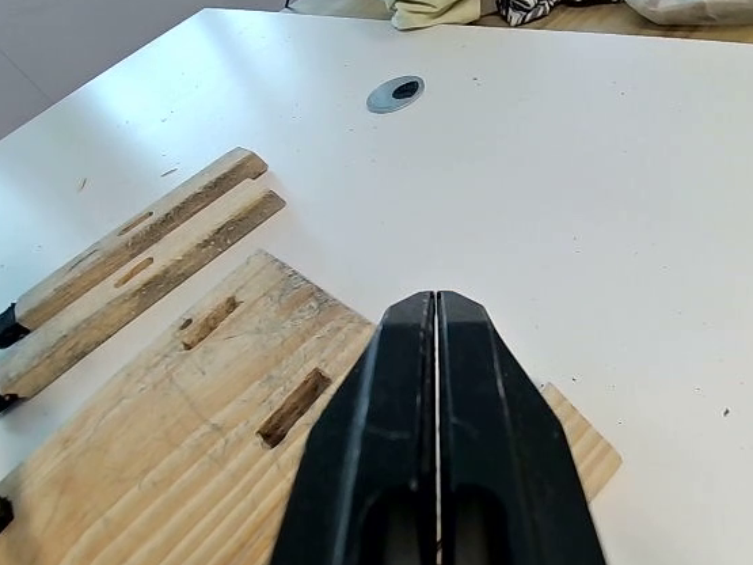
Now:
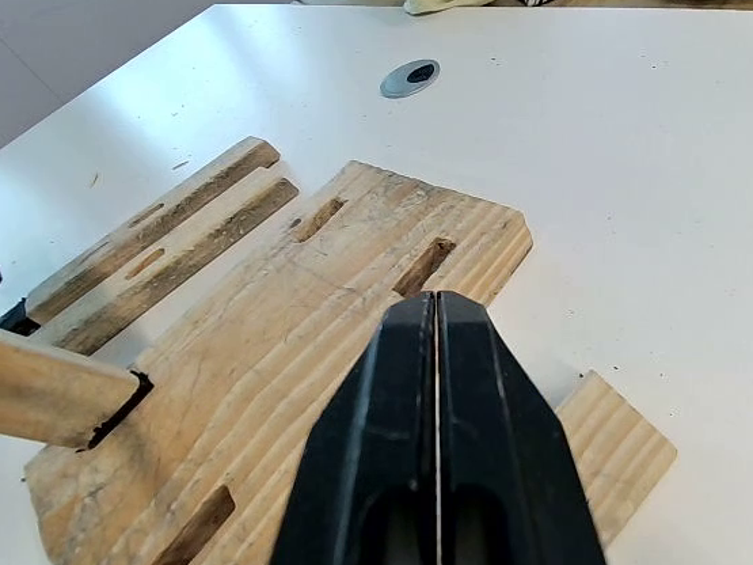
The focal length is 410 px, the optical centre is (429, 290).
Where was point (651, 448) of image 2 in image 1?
[596, 456]
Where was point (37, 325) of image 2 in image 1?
[27, 330]
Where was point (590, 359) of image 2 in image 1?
[551, 371]
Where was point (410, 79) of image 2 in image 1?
[395, 95]
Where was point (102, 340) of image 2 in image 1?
[91, 346]
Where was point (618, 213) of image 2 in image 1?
[582, 234]
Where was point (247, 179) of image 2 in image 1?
[235, 191]
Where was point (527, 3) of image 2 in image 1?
[509, 22]
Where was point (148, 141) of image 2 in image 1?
[137, 147]
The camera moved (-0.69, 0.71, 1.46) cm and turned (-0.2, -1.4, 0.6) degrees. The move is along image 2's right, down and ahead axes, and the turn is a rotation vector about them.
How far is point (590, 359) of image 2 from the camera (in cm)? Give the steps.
In image 1: (551, 371)
Lens distortion: small
Corrected for the turn = (551, 371) rotated by (0.2, 1.4, -0.6) degrees = (563, 369)
Parallax in x = 563 - 590 = -27 px
Pixels from centre = 563 - 429 = 134 px
Depth = (focal length * move right - pixels from centre * move ahead) / parallax = (410 * (-0.69) - 134 * 1.46) / (-27) = (-282.9 - 195.64) / (-27) = -478.54 / (-27) = 17.7 cm
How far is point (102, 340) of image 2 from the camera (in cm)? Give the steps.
In image 1: (91, 346)
Lens distortion: small
Corrected for the turn = (91, 346) rotated by (0.2, 1.4, -0.6) degrees = (108, 347)
Parallax in y = 347 - 340 = 7 px, too small to triangulate
Depth ~ 28.7 cm
